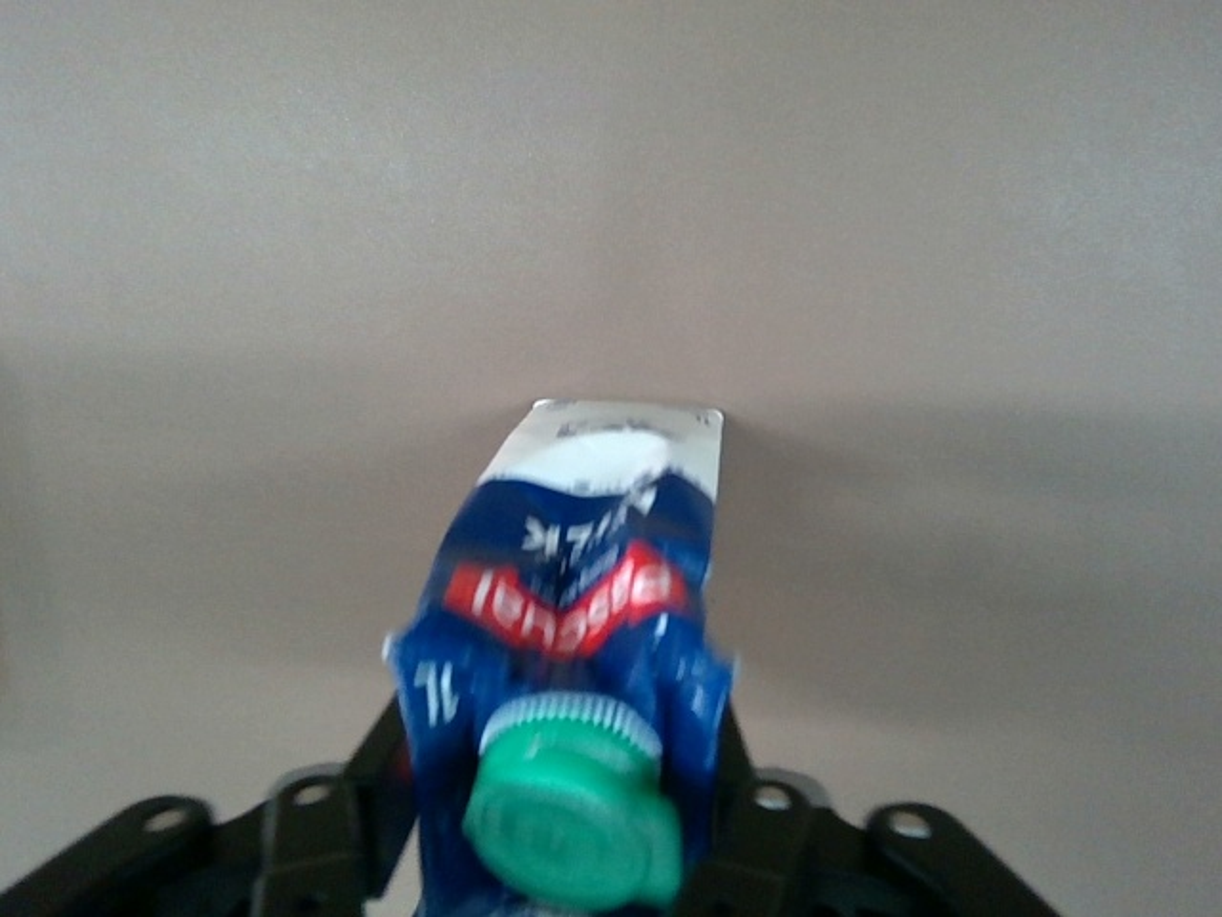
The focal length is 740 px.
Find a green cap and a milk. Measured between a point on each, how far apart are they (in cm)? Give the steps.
Green cap: at (573, 812), depth ~ 10.6 cm
Milk: at (573, 610), depth ~ 12.6 cm
Gap in the image plane ~ 2.5 cm
Depth gap = 12.6 - 10.6 = 2.0 cm
Distance = sqrt(gap in the image plane**2 + depth gap**2) = sqrt(2.5**2 + 2.0**2) = 3.2 cm
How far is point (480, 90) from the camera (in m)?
0.273
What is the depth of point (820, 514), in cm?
29.4
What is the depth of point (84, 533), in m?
0.338
